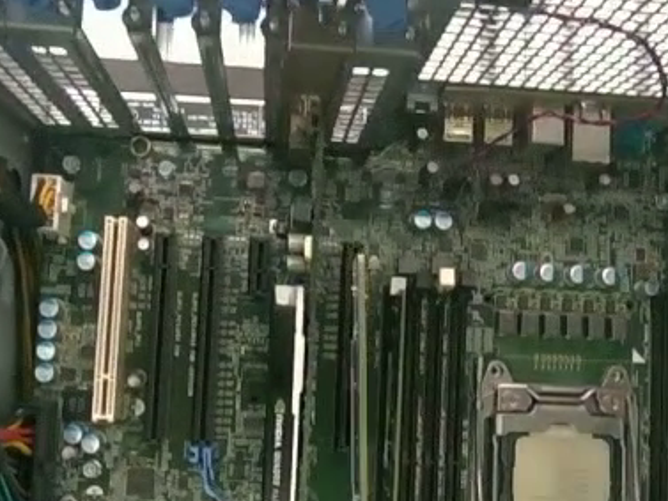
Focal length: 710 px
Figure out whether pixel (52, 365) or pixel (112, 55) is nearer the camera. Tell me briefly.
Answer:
pixel (112, 55)
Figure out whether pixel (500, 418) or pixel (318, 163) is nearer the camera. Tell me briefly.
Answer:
pixel (318, 163)
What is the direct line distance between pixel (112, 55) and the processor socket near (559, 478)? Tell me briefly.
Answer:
Looks like 246 mm.
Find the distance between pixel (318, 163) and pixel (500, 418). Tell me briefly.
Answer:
Estimated: 140 mm.
